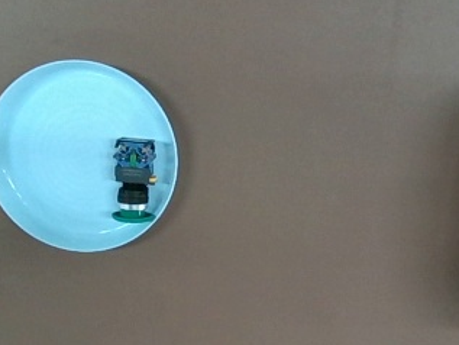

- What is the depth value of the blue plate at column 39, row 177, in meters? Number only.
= 0.559
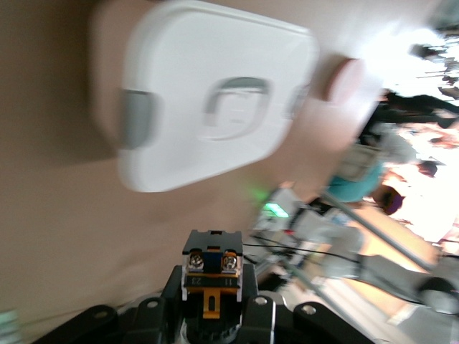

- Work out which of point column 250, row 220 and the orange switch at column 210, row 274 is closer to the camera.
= orange switch at column 210, row 274
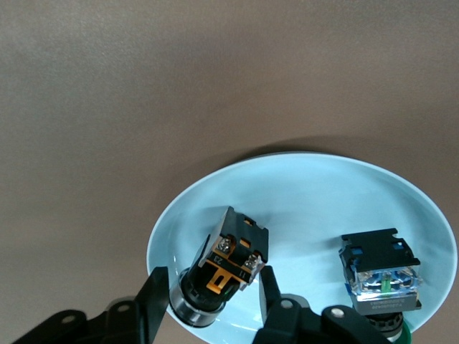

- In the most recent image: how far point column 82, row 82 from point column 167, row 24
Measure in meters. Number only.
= 0.055
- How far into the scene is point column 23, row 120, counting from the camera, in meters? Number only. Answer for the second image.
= 0.358
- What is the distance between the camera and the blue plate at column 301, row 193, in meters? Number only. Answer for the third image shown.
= 0.161
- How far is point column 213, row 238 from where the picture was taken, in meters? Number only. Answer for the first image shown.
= 0.568
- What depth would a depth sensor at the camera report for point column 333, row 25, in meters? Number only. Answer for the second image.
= 0.744
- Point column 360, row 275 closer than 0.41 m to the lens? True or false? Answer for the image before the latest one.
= false
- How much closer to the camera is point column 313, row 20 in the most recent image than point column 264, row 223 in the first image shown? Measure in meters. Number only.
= 0.445
